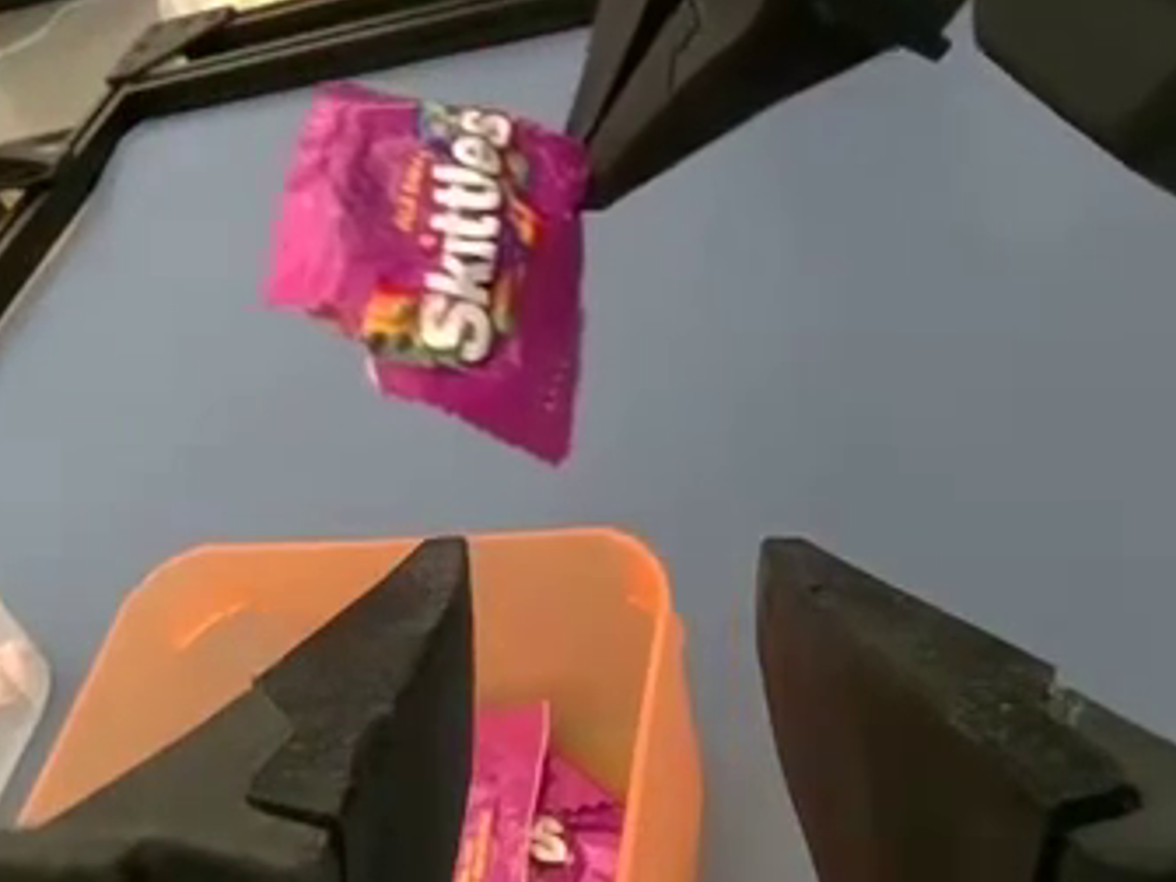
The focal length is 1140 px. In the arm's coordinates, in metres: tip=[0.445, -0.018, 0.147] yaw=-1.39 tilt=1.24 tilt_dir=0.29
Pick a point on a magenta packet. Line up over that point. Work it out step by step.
Magenta packet: pixel (425, 229)
Where the gripper would land: below the picture
Gap right in the picture ~ -0.035 m
Gap up in the picture ~ 0.117 m
Picture right, in the arm's axes = (cos(yaw), sin(yaw)) = (cos(-1.39), sin(-1.39)) = (0.180, -0.984)
Picture up, in the arm's axes = (-sin(yaw), cos(yaw)) = (0.984, 0.180)
Move = gap right * picture right + gap up * picture up = -0.035 * (0.180, -0.984) + 0.117 * (0.984, 0.180) = (0.109, 0.056) m
New position = tip + move = (0.445, -0.018) + (0.109, 0.056) = (0.554, 0.038) m
Distance to move = sqrt(0.109**2 + 0.056**2) = 0.123 m
Lined up to begin with (within 0.02 m)? 0.123 >= 0.02, so no
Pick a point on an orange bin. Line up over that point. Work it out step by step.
Orange bin: pixel (582, 635)
Where the gripper would land: below the picture
Gap right in the picture ~ -0.029 m
Gap up in the picture ~ 0.086 m
Picture right, in the arm's axes = (cos(yaw), sin(yaw)) = (cos(-1.39), sin(-1.39)) = (0.180, -0.984)
Picture up, in the arm's axes = (-sin(yaw), cos(yaw)) = (0.984, 0.180)
Move = gap right * picture right + gap up * picture up = -0.029 * (0.180, -0.984) + 0.086 * (0.984, 0.180) = (0.079, 0.044) m
New position = tip + move = (0.445, -0.018) + (0.079, 0.044) = (0.524, 0.026) m
Distance to move = sqrt(0.079**2 + 0.044**2) = 0.090 m
Lined up to begin with (within 0.02 m)? 0.090 >= 0.02, so no
